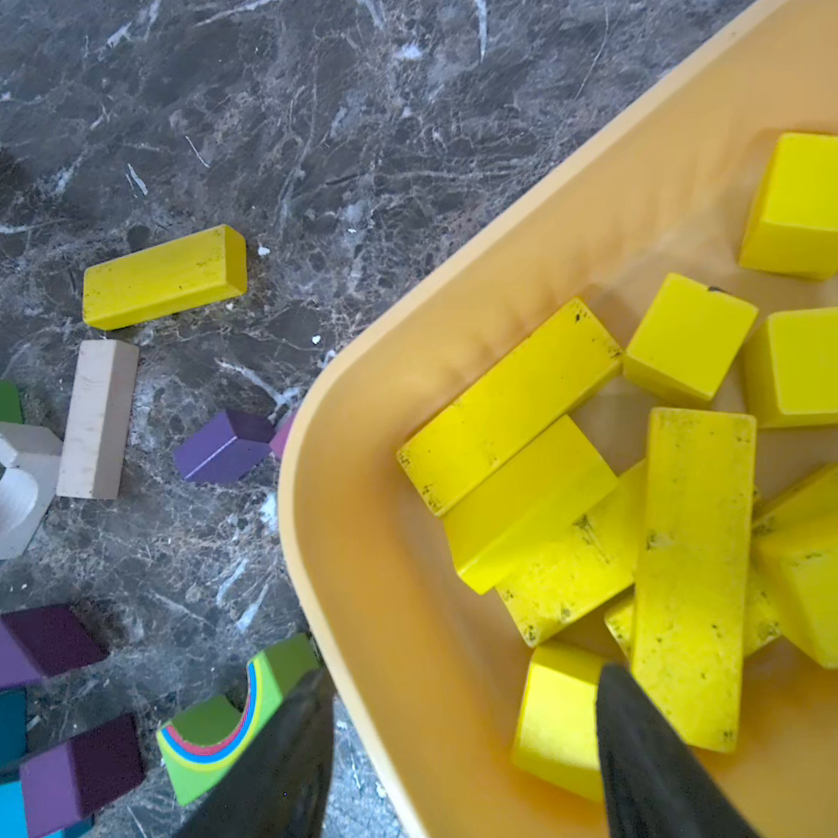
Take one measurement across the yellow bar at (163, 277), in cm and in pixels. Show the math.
Real size ≈ 3.3 cm
Opposite edges: (155, 246), (173, 312)
Size in the image = sqrt((173 - 155)^2 + (312 - 246)^2) = 68 px
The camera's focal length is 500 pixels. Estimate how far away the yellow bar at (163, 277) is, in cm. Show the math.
Depth = focal length * real size / size in the image = 500 * 3.3 / 68 = 24.3 cm
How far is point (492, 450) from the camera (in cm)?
18.5
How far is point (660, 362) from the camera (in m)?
0.16
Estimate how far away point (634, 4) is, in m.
0.22
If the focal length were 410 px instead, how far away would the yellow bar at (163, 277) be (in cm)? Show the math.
Depth = focal length * real size / size in the image = 410 * 3.3 / 68 = 19.9 cm
